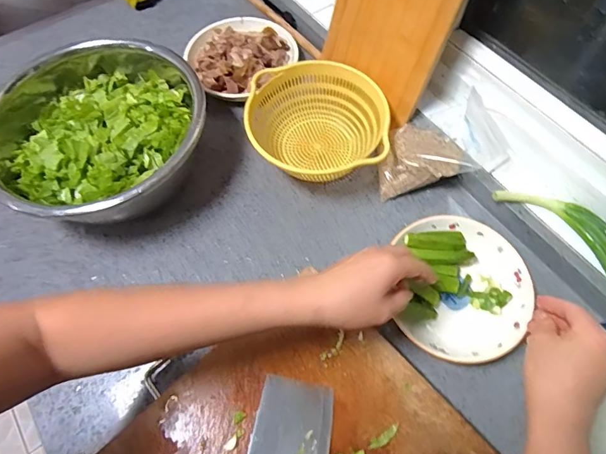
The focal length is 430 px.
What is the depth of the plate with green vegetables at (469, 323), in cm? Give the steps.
Edge pixels: (464, 216), (464, 364)
Actual span ≈ 17.8 cm
Span in pixels = 364 - 216 = 148 px
Depth = focal length · actual span / span in pixels = 430 · 17.8 / 148 = 51.7 cm
